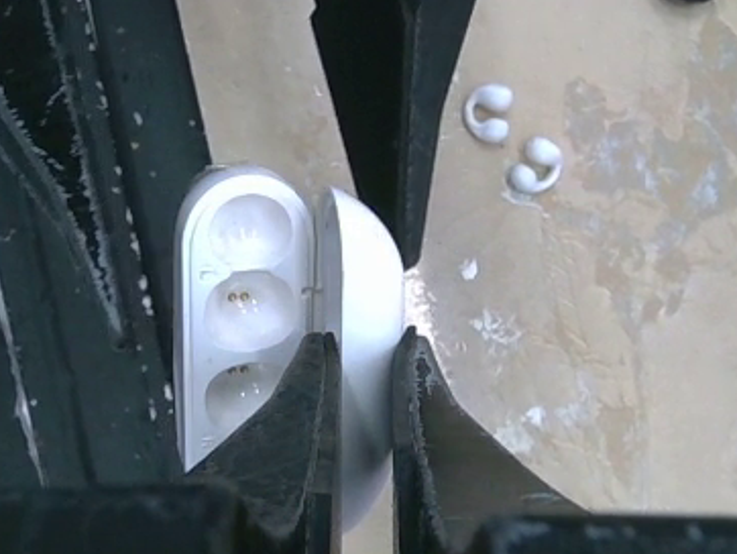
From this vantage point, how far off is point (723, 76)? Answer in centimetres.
40.9 centimetres
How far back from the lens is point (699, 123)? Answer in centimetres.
40.6 centimetres
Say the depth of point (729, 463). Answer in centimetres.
40.1 centimetres
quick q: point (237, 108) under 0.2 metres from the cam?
No
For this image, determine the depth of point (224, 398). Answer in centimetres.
14.8 centimetres
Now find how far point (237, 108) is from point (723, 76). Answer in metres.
0.250 metres
